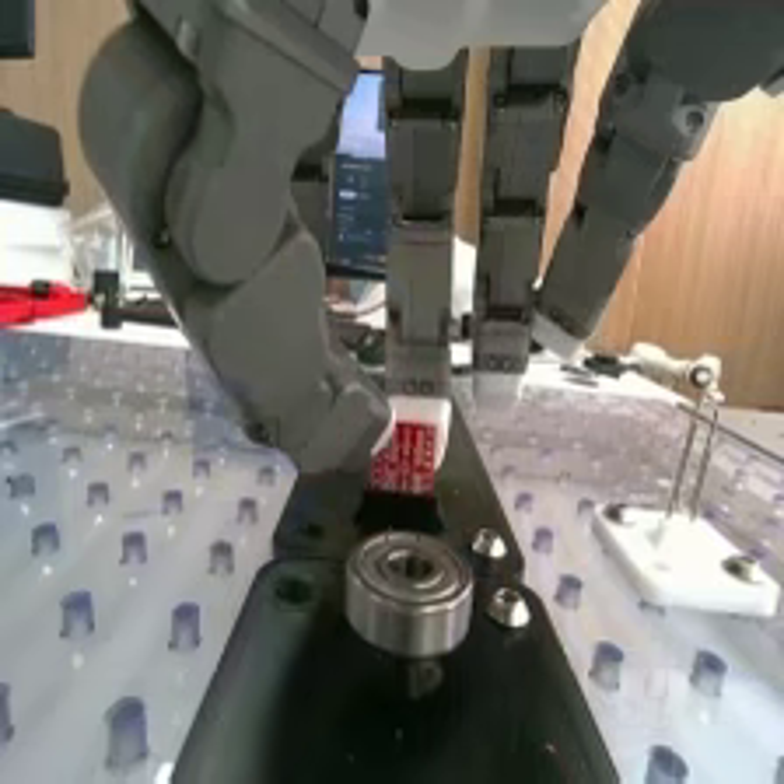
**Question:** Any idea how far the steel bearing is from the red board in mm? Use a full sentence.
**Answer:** The red board lies at a distance from the steel bearing of about 66 mm.

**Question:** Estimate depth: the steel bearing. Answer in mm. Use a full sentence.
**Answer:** The distance between the camera and the steel bearing comes out to 84 mm.

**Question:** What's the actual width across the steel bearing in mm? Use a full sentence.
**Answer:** The steel bearing is approximately 22 mm in width.

